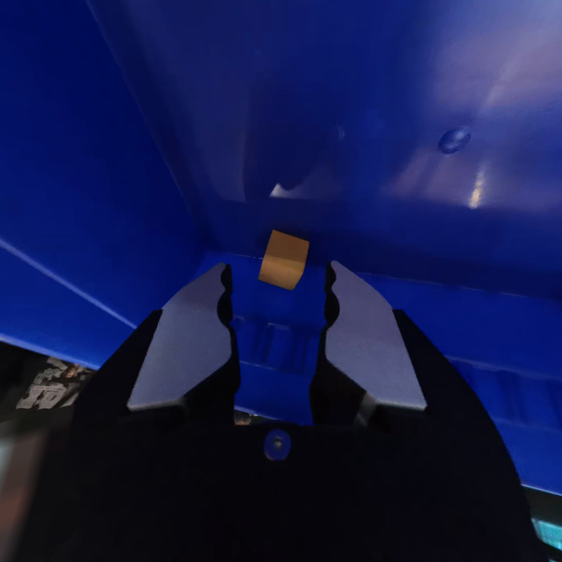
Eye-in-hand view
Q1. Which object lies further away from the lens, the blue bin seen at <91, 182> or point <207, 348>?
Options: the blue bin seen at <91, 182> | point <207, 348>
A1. the blue bin seen at <91, 182>

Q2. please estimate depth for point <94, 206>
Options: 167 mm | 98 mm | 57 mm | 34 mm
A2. 98 mm

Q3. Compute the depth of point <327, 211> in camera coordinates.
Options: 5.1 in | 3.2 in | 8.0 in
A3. 5.1 in

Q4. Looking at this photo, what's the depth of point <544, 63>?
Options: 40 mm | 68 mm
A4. 68 mm

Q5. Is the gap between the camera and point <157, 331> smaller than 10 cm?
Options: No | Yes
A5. Yes

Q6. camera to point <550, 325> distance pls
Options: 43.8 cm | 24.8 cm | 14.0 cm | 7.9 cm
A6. 14.0 cm

